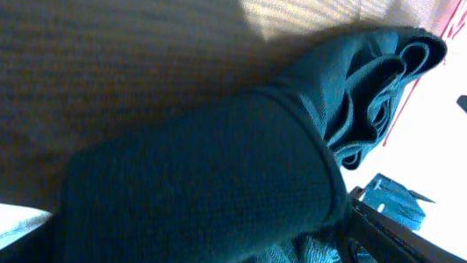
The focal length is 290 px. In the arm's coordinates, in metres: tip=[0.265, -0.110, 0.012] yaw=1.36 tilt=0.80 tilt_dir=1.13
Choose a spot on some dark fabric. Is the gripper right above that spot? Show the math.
Dark fabric: pixel (214, 171)
Spot straight below the gripper: (161, 165)
Offset right in the image ~ -0.004 m
Offset up in the image ~ 0.027 m, after correcting for the viewing angle (in raw pixels, the point is below the landing spot)
Image right, in the arm's axes = (cos(yaw), sin(yaw)) = (cos(1.36), sin(1.36)) = (0.209, 0.978)
Image up, in the arm's axes = (-sin(yaw), cos(yaw)) = (-0.978, 0.209)
Move = offset right * image right + offset up * image up = -0.004 * (0.209, 0.978) + 0.027 * (-0.978, 0.209) = (-0.027, 0.002) m
Target = tip + move = (0.265, -0.110) + (-0.027, 0.002) = (0.238, -0.108) m
Length of the move = sqrt((-0.027)**2 + 0.002**2) = 0.027 m
Lined up (within 0.02 m)? 0.027 >= 0.02, so no
